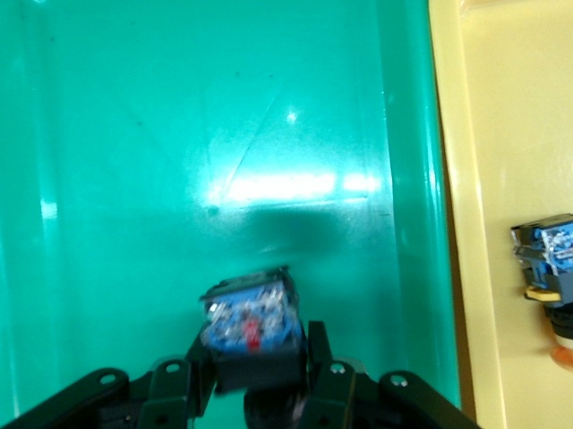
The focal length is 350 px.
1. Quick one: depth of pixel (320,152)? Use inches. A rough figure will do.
8
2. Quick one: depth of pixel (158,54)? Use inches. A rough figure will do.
8
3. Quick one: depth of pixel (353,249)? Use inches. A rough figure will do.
8
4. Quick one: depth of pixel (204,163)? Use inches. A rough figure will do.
8
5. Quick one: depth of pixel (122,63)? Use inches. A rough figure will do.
8
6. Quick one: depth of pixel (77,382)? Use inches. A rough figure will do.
4
